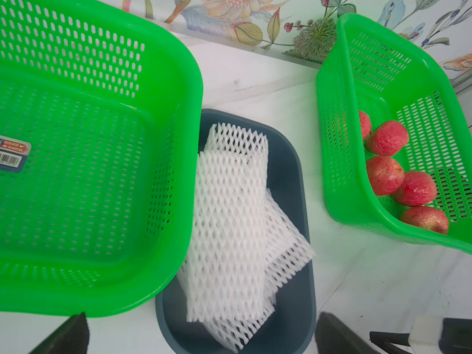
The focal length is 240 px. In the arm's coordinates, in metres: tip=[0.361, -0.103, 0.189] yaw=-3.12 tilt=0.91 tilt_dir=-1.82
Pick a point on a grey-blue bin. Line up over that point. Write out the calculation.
Grey-blue bin: pixel (293, 317)
Going straight down, the gripper lands at: (158, 313)
Offset right in the picture ~ 0.146 m
Offset up in the picture ~ -0.007 m
Picture right, in the arm's axes = (cos(yaw), sin(yaw)) = (cos(-3.12), sin(-3.12)) = (-1.000, -0.022)
Picture up, in the arm's axes = (-sin(yaw), cos(yaw)) = (0.022, -1.000)
Move = offset right * picture right + offset up * picture up = 0.146 * (-1.000, -0.022) + (-0.007) * (0.022, -1.000) = (-0.146, 0.004) m
New position = tip + move = (0.361, -0.103) + (-0.146, 0.004) = (0.215, -0.099) m
Distance to move = sqrt((-0.146)**2 + 0.004**2) = 0.146 m
Lined up before the move (within 0.02 m)? 0.146 >= 0.02, so no
